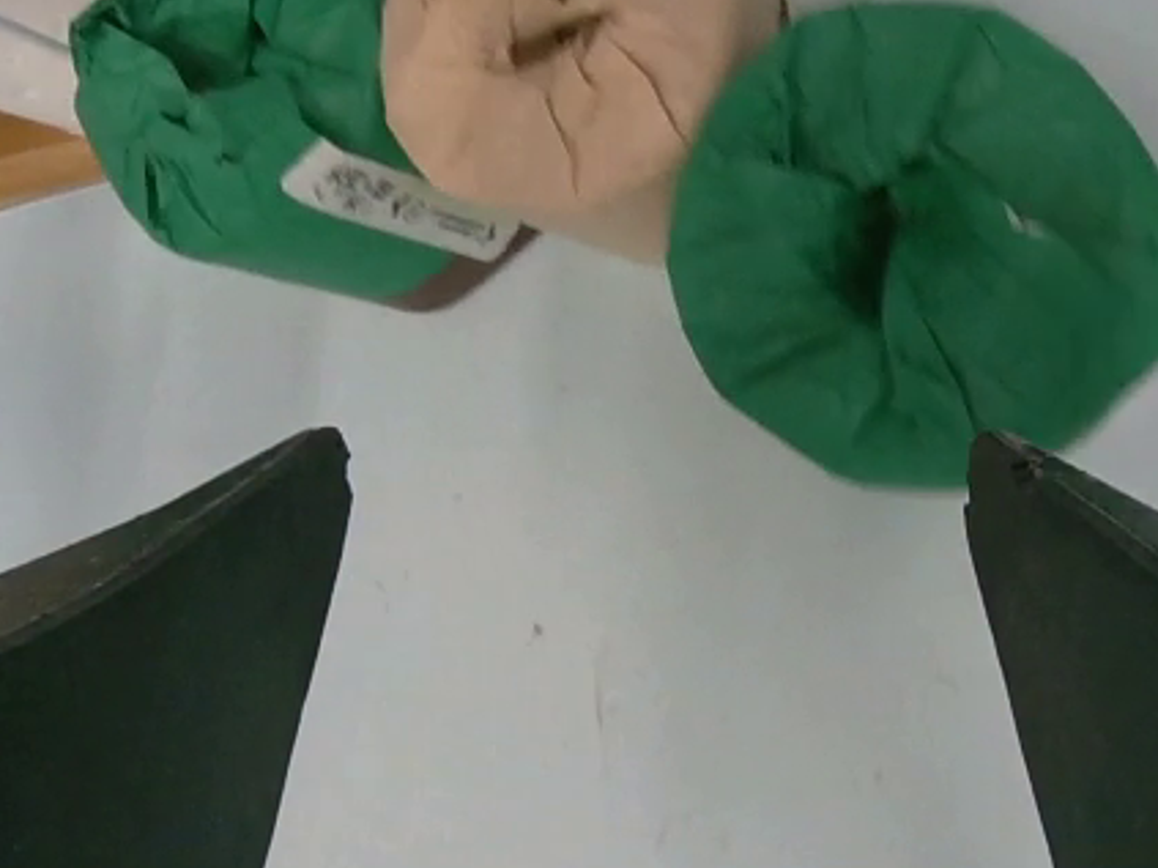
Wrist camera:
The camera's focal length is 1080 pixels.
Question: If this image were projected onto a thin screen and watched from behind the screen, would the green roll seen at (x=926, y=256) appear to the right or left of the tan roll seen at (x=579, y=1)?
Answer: Left.

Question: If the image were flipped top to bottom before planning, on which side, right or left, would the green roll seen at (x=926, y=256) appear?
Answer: Right.

